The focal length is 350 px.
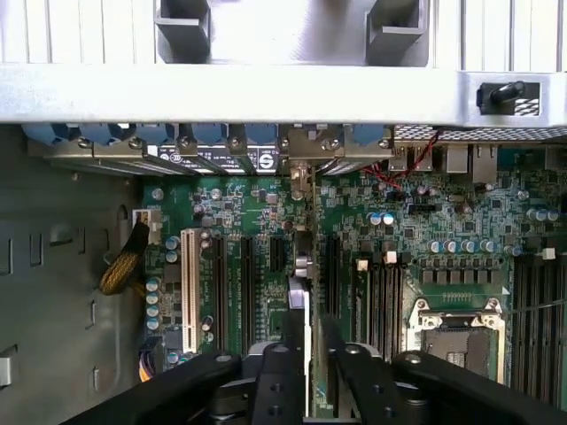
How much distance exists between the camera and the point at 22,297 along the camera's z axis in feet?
0.460

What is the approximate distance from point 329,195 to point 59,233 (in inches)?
6.62

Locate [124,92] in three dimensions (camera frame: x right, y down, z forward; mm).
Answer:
(-45, -35, 98)

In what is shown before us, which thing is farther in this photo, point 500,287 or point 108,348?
point 500,287

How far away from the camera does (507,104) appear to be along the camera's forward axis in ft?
0.342

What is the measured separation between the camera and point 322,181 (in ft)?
0.834

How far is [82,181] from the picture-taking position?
0.604 feet

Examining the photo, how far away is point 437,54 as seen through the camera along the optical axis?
27.0 centimetres

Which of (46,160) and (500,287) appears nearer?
(46,160)

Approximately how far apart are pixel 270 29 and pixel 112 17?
0.391 feet

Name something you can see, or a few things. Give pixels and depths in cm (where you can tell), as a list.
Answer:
- motherboard (416, 230): 25.8 cm
- gpu (302, 266)

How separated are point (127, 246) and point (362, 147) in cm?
13.5

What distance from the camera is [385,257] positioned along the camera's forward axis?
242 millimetres

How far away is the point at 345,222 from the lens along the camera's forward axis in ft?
0.839

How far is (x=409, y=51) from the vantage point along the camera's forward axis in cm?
26.4

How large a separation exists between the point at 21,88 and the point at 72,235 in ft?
0.314

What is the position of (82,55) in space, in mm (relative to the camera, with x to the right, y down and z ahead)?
(-151, -122, 261)

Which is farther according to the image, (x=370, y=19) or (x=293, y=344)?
(x=370, y=19)
